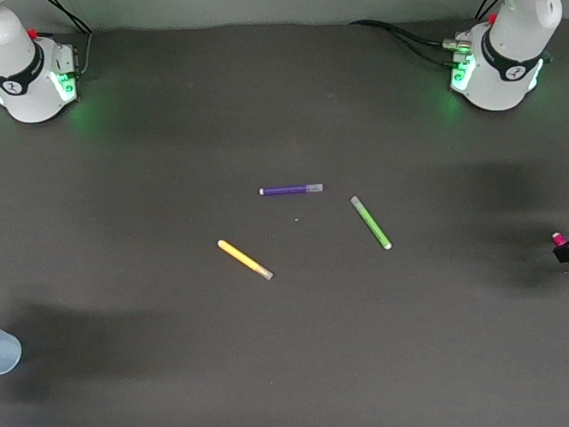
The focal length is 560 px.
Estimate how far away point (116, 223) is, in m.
1.169
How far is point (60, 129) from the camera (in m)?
1.263
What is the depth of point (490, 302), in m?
1.075
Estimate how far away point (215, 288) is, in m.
1.112
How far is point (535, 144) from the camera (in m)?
1.192
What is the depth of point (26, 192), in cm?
121.1
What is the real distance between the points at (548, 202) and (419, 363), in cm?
44.2
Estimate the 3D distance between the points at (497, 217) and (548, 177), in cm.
15.0
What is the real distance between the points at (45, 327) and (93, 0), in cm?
76.2
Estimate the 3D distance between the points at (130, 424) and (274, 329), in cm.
32.2
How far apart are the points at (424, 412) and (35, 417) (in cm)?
71.7
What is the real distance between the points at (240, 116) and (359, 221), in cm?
35.8
